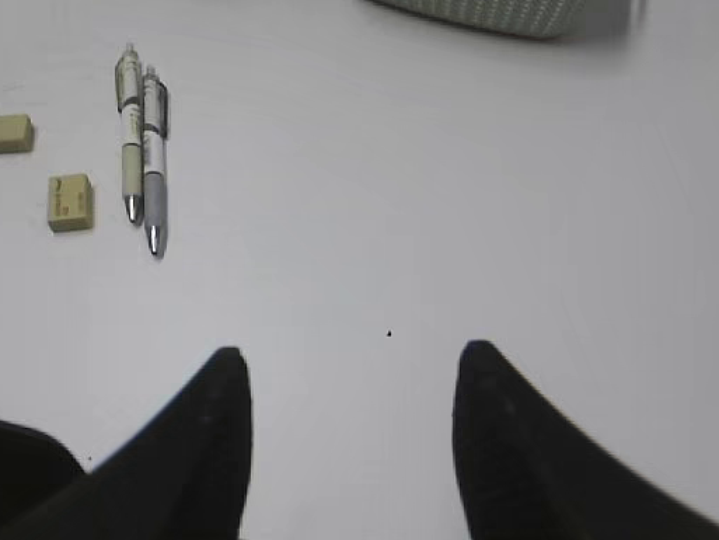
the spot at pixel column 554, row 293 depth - 37 cm
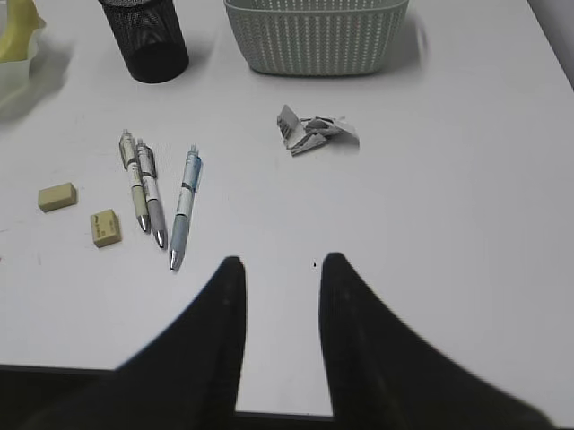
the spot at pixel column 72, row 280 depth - 37 cm
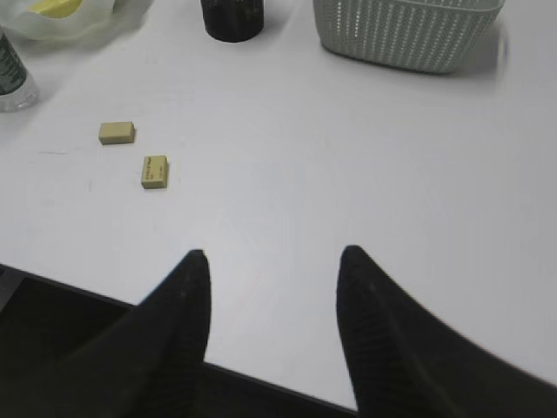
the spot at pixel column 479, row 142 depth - 42 cm
